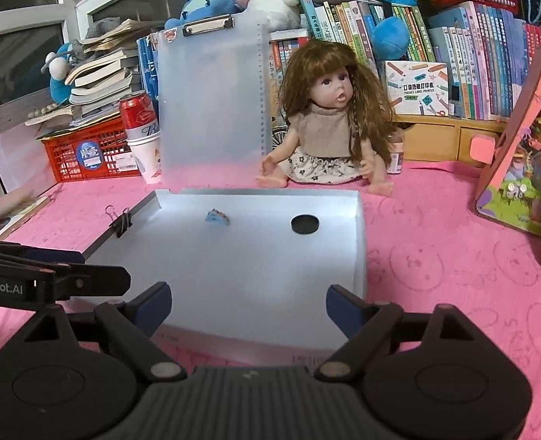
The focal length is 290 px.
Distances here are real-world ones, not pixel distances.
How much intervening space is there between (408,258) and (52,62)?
844 millimetres

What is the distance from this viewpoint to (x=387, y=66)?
0.416 m

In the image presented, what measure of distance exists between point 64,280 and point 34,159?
2.465 ft

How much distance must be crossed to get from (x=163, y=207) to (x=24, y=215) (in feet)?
1.253

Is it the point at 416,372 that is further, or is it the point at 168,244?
the point at 168,244

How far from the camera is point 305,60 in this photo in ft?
1.188

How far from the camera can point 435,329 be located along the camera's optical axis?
69 mm

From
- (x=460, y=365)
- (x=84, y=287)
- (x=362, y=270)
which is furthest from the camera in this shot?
(x=362, y=270)

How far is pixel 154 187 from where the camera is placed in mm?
527

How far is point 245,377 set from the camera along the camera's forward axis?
0.054 m

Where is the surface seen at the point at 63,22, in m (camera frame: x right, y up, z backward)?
(-0.659, 0.648, -0.592)

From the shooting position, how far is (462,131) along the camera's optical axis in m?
0.416

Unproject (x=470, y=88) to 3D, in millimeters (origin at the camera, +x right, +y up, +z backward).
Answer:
(368, 233, -393)

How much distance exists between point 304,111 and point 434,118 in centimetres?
23.7

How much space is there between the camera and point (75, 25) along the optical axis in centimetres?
63.2

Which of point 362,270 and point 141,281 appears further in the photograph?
point 141,281

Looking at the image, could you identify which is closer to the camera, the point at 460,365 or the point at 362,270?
the point at 460,365

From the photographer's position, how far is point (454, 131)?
42.5cm

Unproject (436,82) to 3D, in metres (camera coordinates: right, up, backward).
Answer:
(0.294, 0.236, -0.404)

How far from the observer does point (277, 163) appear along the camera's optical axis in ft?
1.522

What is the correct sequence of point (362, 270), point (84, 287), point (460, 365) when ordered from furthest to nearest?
point (362, 270)
point (84, 287)
point (460, 365)

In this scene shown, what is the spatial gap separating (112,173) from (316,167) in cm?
48.0

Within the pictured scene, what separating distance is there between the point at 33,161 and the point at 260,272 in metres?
0.749
